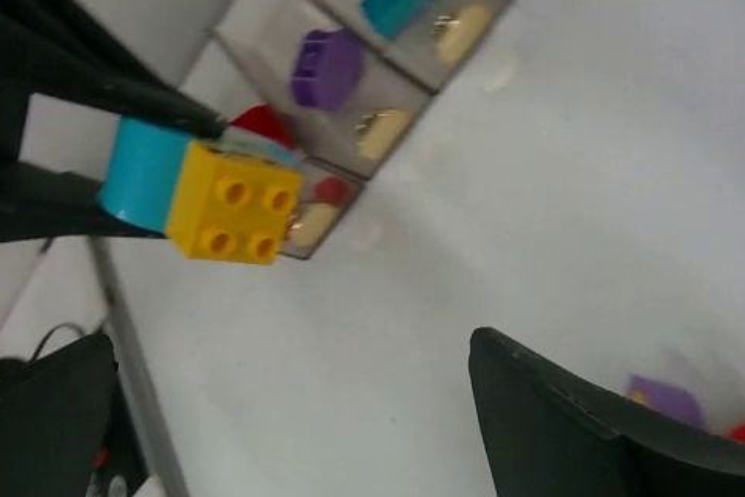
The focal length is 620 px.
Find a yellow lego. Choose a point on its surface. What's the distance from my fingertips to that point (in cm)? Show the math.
Where the fingertips would meet: at (290, 343), depth ~ 14.9 cm
Yellow lego: at (235, 197), depth ~ 18.2 cm
Forward = object depth - fingertip depth = 18.2 - 14.9 = 3.3 cm
Right of the fingertips ~ -1.7 cm
Down from the fingertips ~ -3.9 cm
Distance = sqrt(forward**2 + right**2 + down**2) = sqrt(3.3**2 + (-1.7)**2 + (-3.9)**2) = 5.4 cm
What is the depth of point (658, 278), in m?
0.311
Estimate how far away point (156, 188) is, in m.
0.191
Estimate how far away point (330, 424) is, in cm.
44.4
